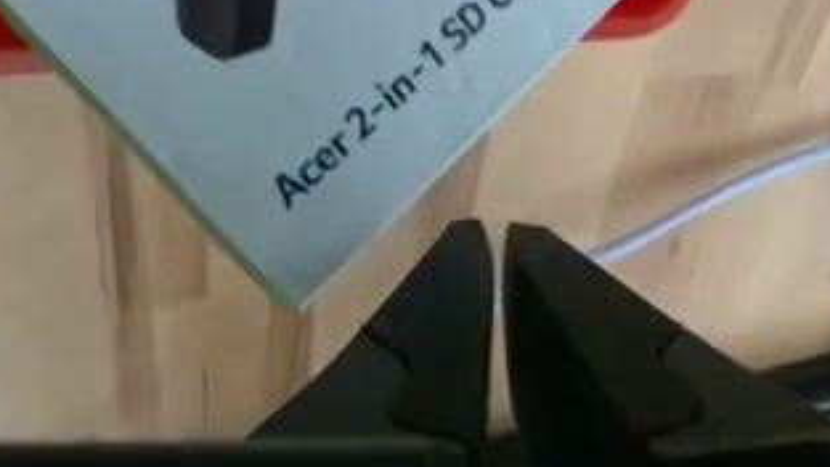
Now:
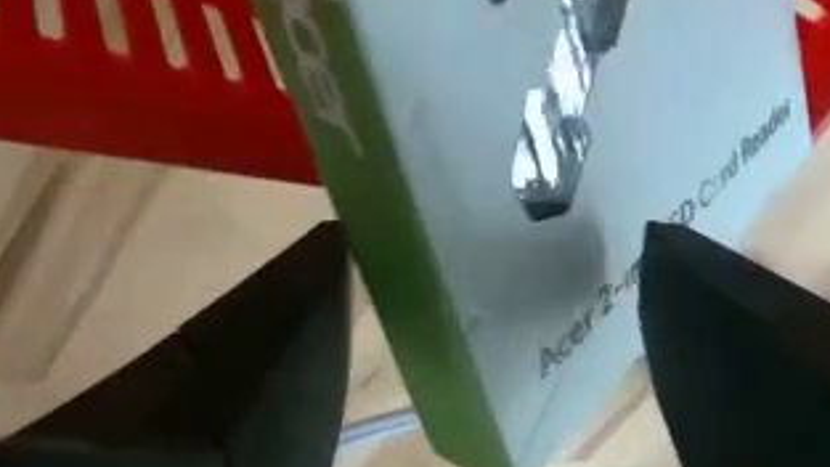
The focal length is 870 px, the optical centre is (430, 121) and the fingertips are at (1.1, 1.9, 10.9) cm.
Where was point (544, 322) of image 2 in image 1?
[280, 155]
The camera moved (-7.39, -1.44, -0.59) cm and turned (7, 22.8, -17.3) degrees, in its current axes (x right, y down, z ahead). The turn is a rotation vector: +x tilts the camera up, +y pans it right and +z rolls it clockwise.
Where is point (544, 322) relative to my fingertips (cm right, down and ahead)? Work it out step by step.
In image 1: (280, 155)
Lens distortion: small
Corrected for the turn = (280, 155) rotated by (-7, -22.8, 17.3) degrees = (-146, 163)
Shift in x = -146 - 544 = -690 px
Pixels from centre = -146 - 430 = -576 px
Depth = (focal length * move right - pixels from centre * move ahead) / shift = (870 * (-7.39) - (-576) * (-0.59)) / (-690) = (-6429.3 - 339.84) / (-690) = -6769.14 / (-690) = 9.8 cm
Right of the camera = (x - centre x) * depth / focal length = (544 - 430) * 9.8 / 870 = 1.3 cm
Down from the camera = (y - centre y) * depth / focal length = (322 - 121) * 9.8 / 870 = 2.3 cm
Offset = (right, down, depth) - fingertips = (1.3, 2.3, 9.8) - (1.1, 1.9, 10.9) = (0.2, 0.4, -1.1) cm
Would closing now pinch that exact spot? yes
